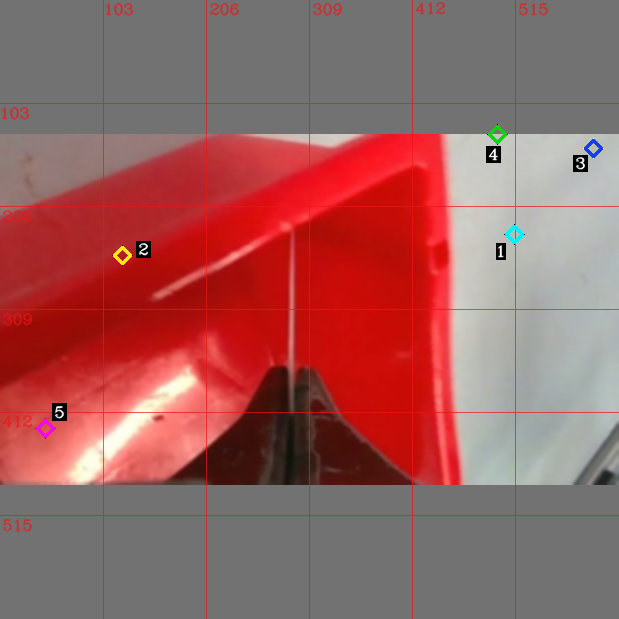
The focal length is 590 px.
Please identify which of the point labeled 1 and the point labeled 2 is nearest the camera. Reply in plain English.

Of the point labeled 1 and the point labeled 2, the shallower in depth is the point labeled 2.

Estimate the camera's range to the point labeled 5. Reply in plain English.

The distance from the camera to the point labeled 5 comes out to 167 millimetres.

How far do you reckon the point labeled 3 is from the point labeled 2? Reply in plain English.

The straight-line distance between the point labeled 3 and the point labeled 2 is 359 millimetres.

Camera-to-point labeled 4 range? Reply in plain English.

Measured from the camera, the point labeled 4 is 290 millimetres away.

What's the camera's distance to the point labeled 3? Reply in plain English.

In this image, the depth of the point labeled 3 is roughly 368 millimetres.

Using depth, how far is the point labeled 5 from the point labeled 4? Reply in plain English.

distance from the point labeled 5 to the point labeled 4 is roughly 240 millimetres

